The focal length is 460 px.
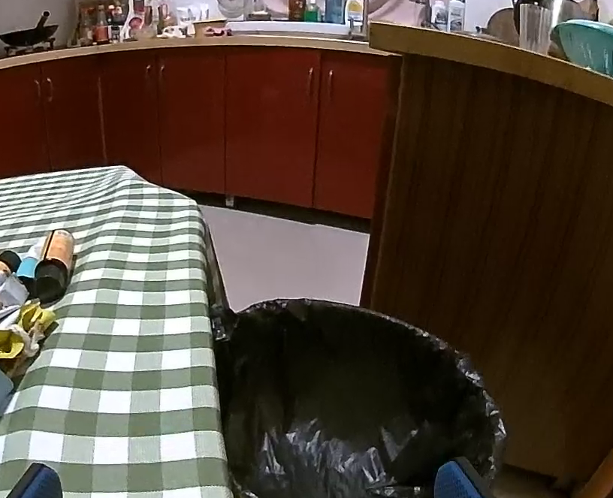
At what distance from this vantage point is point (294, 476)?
1.110 ft

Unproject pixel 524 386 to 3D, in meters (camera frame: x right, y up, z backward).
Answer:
(0.387, -0.218, -0.715)

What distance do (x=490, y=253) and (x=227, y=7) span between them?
211.7cm

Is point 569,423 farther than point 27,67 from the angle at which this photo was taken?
No

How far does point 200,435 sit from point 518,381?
0.69 m

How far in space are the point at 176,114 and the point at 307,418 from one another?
180.5 centimetres

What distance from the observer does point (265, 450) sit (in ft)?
1.16

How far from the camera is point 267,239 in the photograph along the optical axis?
1.82 metres

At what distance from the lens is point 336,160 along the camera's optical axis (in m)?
1.83

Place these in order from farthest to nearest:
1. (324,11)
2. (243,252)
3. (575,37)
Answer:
1. (324,11)
2. (243,252)
3. (575,37)

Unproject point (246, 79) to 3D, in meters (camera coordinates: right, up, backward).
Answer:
(-0.224, 0.696, -1.784)

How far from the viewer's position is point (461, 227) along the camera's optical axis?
65.8cm

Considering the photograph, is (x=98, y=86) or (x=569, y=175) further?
(x=98, y=86)

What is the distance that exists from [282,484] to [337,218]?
1740 mm

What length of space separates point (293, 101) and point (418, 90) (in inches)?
48.83

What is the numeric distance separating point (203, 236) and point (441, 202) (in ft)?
1.34

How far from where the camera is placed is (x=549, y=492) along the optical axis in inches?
31.62

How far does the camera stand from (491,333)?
0.70 m

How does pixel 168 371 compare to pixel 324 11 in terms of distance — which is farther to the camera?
pixel 324 11

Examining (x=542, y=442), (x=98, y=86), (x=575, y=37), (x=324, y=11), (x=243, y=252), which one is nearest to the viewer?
(x=575, y=37)

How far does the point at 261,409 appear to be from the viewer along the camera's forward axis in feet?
1.21

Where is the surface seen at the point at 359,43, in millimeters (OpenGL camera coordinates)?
(215, 781, -1621)

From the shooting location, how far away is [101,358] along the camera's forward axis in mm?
212
